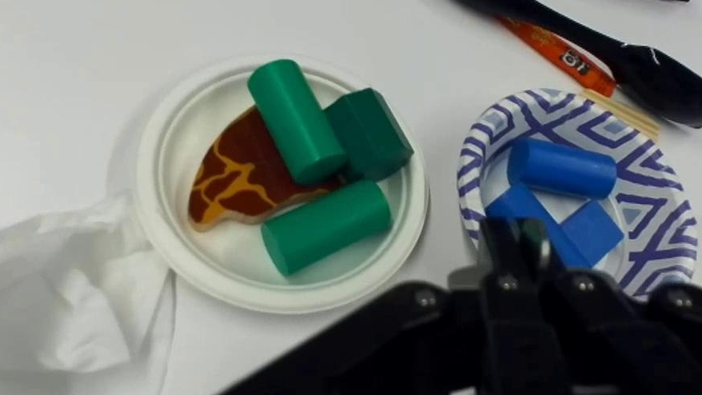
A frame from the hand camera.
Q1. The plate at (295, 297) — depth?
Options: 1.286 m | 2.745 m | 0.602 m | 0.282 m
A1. 0.282 m

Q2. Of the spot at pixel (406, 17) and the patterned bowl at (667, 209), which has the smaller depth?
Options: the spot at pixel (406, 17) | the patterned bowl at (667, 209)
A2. the patterned bowl at (667, 209)

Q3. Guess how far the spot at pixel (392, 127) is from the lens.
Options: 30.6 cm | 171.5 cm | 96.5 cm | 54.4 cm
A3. 30.6 cm

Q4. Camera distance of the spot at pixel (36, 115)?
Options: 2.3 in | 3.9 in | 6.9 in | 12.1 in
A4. 12.1 in

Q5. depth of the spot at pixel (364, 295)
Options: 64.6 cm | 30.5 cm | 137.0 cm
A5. 30.5 cm

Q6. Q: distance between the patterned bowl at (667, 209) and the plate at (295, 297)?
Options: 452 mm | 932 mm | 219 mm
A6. 219 mm

